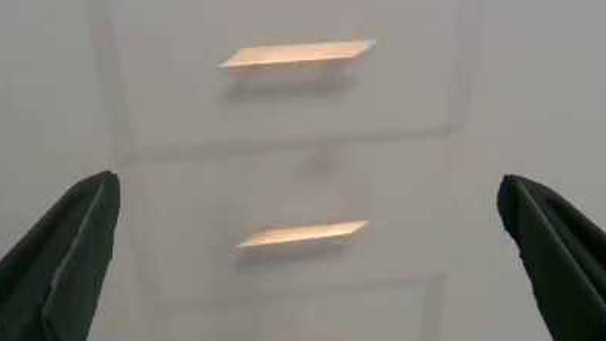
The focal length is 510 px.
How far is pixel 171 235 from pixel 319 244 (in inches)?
7.60

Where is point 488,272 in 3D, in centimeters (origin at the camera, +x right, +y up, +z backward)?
(27.1, -15.1, -74.3)

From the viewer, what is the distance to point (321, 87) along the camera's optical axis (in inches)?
22.79

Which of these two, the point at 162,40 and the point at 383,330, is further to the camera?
the point at 383,330

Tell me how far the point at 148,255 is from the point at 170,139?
16.1cm

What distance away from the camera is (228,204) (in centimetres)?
61.7

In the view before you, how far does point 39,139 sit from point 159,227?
0.171 m

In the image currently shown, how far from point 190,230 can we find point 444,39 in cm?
37.7

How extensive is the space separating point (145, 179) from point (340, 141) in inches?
9.29

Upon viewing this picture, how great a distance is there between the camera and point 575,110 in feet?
2.159

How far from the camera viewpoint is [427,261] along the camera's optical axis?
0.711 m

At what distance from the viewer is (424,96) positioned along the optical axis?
609 millimetres

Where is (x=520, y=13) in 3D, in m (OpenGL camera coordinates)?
(0.245, 0.177, -0.590)

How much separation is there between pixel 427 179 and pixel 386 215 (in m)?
0.070

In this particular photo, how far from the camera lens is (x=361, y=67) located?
22.78 inches

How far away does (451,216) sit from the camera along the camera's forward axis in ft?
2.254

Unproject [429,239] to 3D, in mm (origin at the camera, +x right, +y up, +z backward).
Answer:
(173, -97, -696)

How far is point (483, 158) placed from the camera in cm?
65.9

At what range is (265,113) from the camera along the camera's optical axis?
57.9 cm
